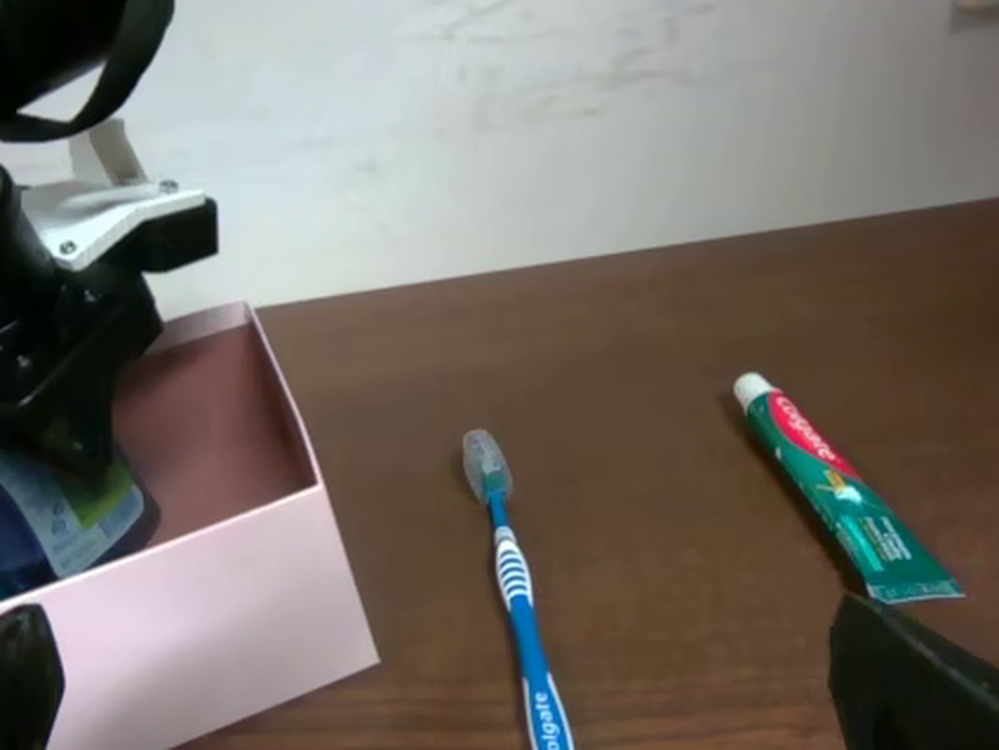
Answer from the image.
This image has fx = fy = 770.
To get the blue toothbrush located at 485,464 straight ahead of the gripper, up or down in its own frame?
You'd move down.
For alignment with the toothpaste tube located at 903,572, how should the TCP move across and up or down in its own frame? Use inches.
Shift 7.0 inches to the right and 4.6 inches down.
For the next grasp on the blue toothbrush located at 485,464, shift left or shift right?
Right, no doubt.
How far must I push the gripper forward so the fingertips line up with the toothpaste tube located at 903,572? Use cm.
15.4 centimetres ahead.
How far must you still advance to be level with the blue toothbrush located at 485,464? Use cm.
That'd be 24.6 centimetres.
